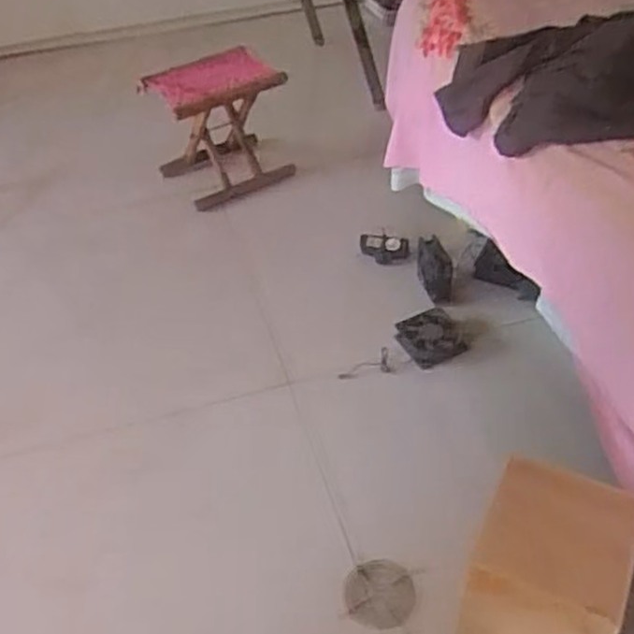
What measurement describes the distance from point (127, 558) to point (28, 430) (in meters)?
0.37

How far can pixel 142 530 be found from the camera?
1290mm

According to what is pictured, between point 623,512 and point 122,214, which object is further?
point 122,214

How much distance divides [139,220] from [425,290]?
2.674 feet

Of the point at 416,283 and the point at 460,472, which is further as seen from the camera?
the point at 416,283

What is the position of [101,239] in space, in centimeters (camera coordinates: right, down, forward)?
(-56.8, -20.4, 195.4)

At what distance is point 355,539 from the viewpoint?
4.017ft

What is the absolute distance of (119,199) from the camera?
2.04 metres

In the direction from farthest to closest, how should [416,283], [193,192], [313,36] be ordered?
1. [313,36]
2. [193,192]
3. [416,283]

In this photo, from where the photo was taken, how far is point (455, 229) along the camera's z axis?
1.63 meters

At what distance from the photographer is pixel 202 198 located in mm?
1930

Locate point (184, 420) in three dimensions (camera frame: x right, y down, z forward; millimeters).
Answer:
(-255, 200, 1425)

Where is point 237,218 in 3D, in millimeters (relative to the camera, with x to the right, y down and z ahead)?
(-201, -252, 1880)

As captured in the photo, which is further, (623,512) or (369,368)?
(369,368)

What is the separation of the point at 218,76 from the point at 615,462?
4.186ft

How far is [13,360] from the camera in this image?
1.68m

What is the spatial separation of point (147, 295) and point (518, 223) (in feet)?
3.02

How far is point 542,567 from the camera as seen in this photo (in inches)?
35.39

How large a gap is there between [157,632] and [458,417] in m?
0.63

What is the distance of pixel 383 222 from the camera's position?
171.6 centimetres

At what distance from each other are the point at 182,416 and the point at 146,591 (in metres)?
0.34

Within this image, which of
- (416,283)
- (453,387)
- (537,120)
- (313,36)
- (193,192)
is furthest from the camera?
(313,36)

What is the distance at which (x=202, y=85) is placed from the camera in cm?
183.2
